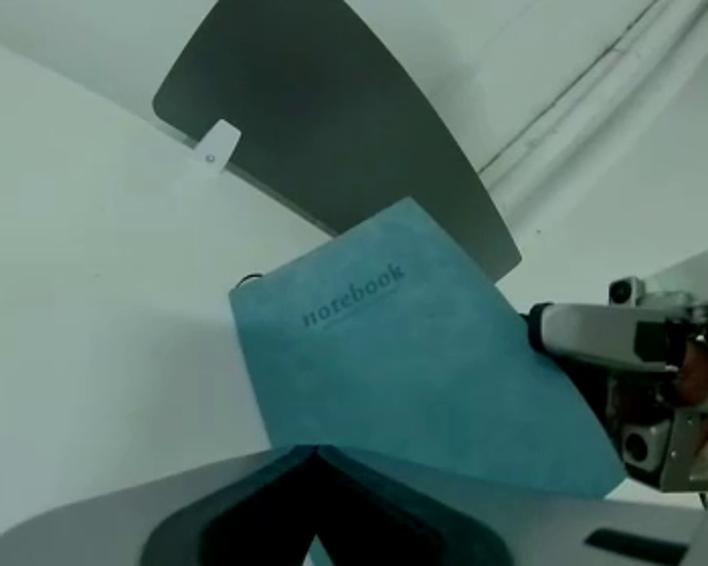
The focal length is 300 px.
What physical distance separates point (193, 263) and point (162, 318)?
67mm

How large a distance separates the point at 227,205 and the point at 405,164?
28.4 cm

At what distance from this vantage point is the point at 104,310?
0.445 ft

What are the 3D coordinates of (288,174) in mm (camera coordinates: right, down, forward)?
(-91, -156, 419)

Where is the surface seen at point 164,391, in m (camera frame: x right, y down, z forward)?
(-0.100, 0.057, 0.137)

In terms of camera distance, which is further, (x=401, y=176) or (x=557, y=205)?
(x=557, y=205)

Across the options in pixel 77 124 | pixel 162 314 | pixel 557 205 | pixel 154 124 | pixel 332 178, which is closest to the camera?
pixel 162 314

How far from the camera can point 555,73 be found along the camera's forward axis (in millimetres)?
584

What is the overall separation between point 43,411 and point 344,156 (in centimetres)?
43.5

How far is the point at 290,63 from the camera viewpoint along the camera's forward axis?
0.316 meters

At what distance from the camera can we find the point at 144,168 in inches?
9.88

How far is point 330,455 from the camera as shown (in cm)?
9.3

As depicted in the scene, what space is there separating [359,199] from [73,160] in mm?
388

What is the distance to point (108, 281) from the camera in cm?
14.9

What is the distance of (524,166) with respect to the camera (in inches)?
24.70

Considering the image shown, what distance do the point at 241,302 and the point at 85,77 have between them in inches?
17.13

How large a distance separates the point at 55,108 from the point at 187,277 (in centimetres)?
23.9

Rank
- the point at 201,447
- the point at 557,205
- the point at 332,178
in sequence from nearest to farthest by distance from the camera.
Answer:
the point at 201,447
the point at 332,178
the point at 557,205

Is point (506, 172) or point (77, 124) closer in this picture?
point (77, 124)

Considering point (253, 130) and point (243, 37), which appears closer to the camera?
point (243, 37)

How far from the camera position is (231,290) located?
23.6 centimetres

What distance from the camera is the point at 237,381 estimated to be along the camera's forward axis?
18.2 centimetres

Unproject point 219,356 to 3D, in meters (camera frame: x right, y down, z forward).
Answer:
(-0.088, 0.049, 0.184)
